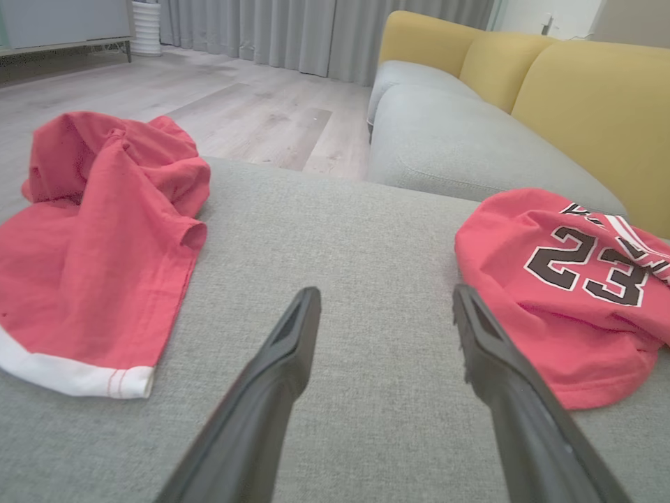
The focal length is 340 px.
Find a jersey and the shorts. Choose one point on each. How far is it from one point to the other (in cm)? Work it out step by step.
Jersey: pixel (530, 307), depth ≈ 26.3 cm
Shorts: pixel (91, 259), depth ≈ 20.1 cm
Gap in the image plane ≈ 29.3 cm
Depth gap = 26.3 − 20.1 = 6.2 cm
Distance = √(gap in the image plane² + depth gap²) = √(29.3² + 6.2²) = 29.9 cm
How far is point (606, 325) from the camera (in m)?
0.247
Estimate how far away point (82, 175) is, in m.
0.260
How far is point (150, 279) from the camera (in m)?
0.228
